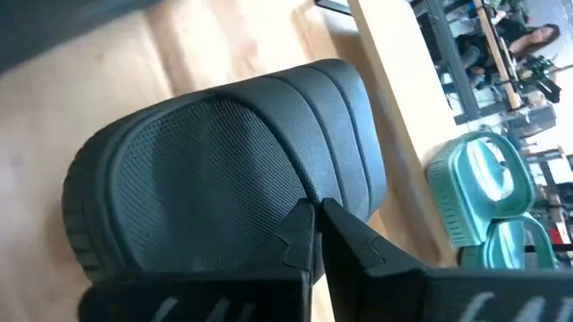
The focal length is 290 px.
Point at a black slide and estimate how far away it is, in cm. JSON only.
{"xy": [192, 174], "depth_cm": 9.7}
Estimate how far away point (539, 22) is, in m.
2.923
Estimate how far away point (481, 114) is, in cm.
270.3
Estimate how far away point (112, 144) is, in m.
0.084
